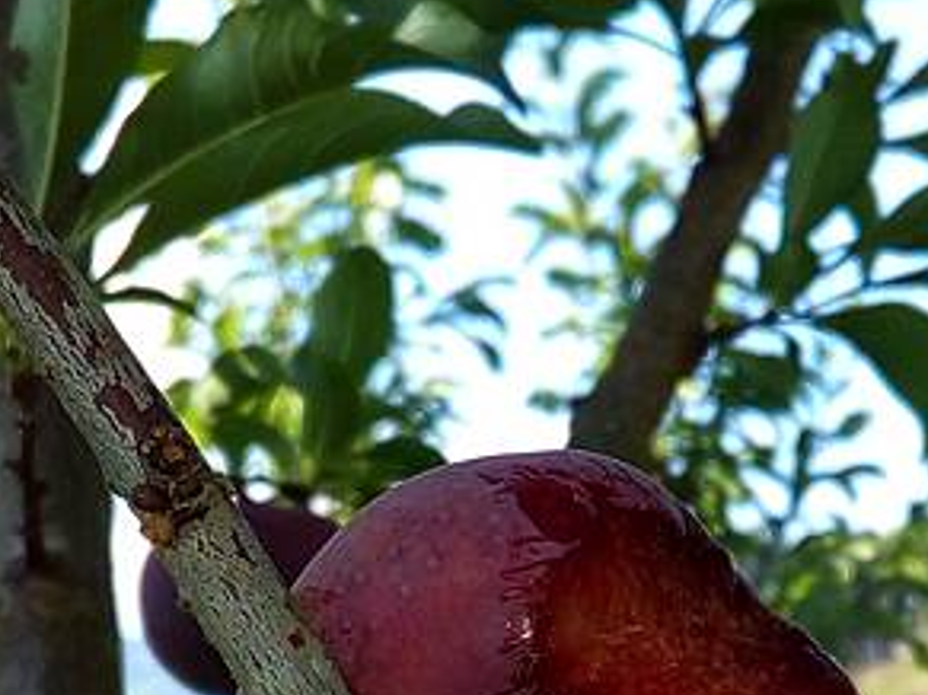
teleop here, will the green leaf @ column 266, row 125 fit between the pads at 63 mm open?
yes
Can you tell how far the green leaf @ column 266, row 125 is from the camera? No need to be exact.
approximately 534 mm
